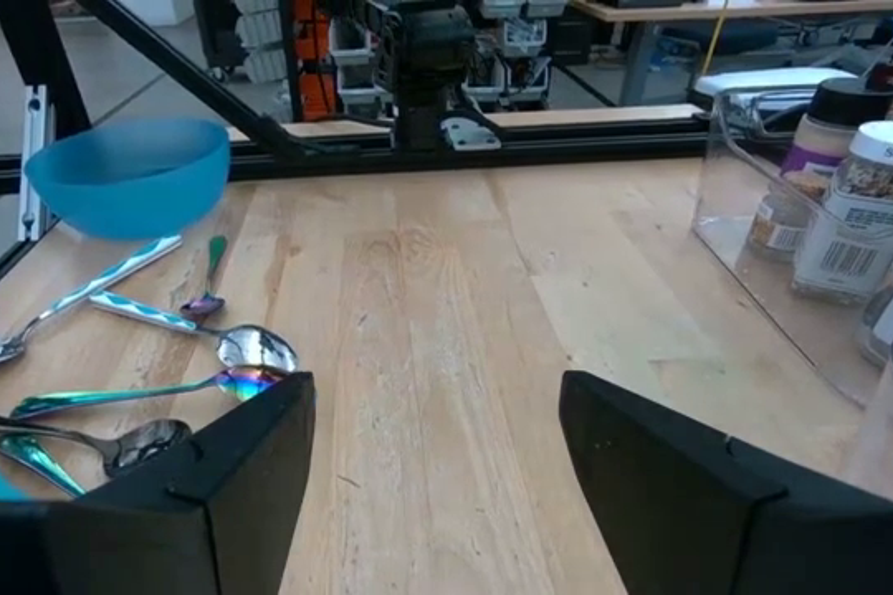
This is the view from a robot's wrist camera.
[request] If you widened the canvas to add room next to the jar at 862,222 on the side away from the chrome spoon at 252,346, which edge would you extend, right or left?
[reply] right
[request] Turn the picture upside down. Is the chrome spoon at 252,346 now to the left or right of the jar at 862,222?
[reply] right
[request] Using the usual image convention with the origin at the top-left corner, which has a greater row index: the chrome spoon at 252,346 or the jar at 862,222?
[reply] the chrome spoon
